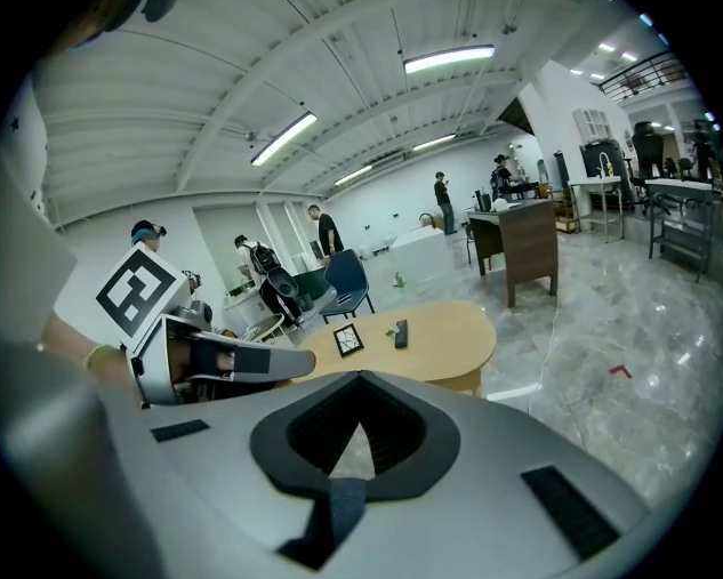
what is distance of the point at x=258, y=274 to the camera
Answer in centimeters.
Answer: About 230.8 centimeters from the camera.
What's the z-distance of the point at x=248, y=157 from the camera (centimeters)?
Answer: 216.7 centimeters from the camera.
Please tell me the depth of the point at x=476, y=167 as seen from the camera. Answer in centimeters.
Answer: The camera is 389.5 centimeters from the point at x=476, y=167.
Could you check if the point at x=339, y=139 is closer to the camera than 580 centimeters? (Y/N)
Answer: Y
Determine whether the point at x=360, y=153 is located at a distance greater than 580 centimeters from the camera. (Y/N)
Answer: N
